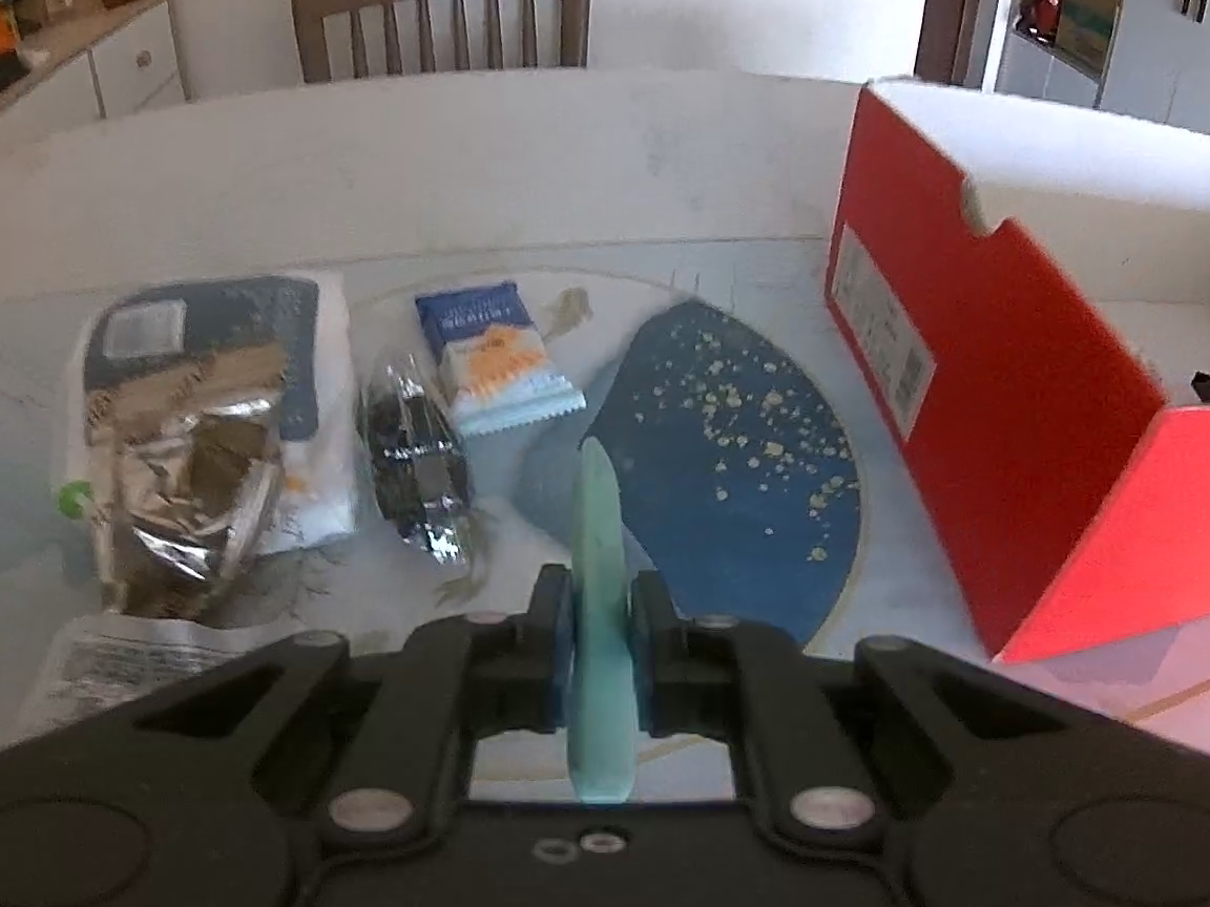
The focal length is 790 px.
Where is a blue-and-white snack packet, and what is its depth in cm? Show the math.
Position in the image: (492, 353)
Opposite edges: (439, 372), (542, 339)
Size in the image = sqrt((542 - 439)^2 + (372 - 339)^2) = 108 px
Real size: about 4.2 cm
Depth = focal length * real size / size in the image = 790 * 4.2 / 108 = 30.7 cm
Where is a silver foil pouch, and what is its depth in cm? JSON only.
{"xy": [192, 484], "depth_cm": 20.2}
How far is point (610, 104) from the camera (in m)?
0.544
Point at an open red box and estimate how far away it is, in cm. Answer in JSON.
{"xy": [1043, 400], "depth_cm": 19.0}
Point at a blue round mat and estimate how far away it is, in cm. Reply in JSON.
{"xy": [728, 463], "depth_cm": 28.0}
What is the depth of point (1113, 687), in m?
0.204
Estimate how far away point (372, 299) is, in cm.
35.3
